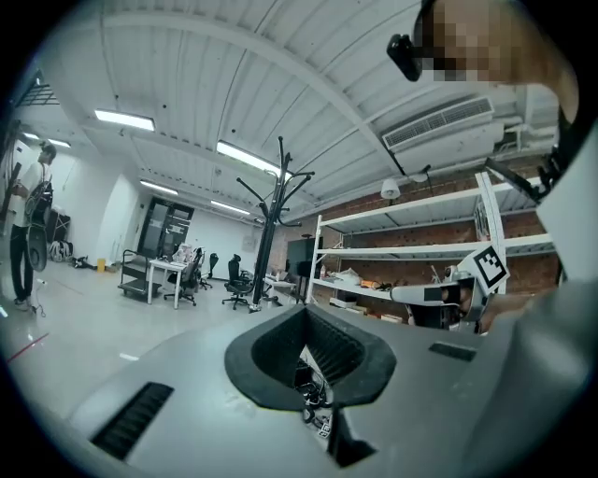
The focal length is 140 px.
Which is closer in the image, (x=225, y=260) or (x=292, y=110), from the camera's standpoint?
(x=292, y=110)

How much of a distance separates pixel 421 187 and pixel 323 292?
2.38m

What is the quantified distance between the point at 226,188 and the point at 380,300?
4341mm

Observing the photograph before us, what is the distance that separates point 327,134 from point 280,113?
2.231 ft

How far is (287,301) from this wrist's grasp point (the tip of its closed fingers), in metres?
3.65

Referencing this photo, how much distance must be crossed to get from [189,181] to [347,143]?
13.856ft

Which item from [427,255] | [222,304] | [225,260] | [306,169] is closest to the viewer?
[427,255]

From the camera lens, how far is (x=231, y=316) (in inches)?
93.97

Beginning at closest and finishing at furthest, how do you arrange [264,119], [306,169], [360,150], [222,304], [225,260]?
[264,119] → [360,150] → [306,169] → [222,304] → [225,260]

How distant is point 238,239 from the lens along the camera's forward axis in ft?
17.03

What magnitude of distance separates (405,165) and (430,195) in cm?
52.3

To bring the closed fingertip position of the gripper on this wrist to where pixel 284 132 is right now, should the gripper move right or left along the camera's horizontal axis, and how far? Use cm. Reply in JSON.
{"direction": "left", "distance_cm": 24.7}

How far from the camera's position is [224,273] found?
488.6 centimetres

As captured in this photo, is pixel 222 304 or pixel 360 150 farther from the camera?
pixel 222 304

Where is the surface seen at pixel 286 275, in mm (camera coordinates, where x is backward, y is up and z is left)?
(-3302, -960, 364)

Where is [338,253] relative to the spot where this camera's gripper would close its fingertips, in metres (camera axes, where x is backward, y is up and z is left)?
(-1.653, -0.169, -0.471)

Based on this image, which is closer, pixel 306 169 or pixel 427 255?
pixel 427 255

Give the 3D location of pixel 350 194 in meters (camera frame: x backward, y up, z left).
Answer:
(-2.479, 0.777, -0.919)

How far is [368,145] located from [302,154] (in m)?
1.04

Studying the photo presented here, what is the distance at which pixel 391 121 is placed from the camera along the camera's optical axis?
1.23 meters

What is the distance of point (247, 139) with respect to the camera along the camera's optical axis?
1872 mm

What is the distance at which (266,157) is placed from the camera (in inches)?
89.10

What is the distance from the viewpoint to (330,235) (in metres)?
2.82

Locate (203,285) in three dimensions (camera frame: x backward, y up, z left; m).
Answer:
(-3.784, -1.555, 3.106)

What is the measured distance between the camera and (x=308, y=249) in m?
2.62

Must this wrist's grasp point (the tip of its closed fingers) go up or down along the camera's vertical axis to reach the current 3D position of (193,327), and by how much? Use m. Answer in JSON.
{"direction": "down", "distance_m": 1.339}

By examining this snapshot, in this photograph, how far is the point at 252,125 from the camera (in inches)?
63.46
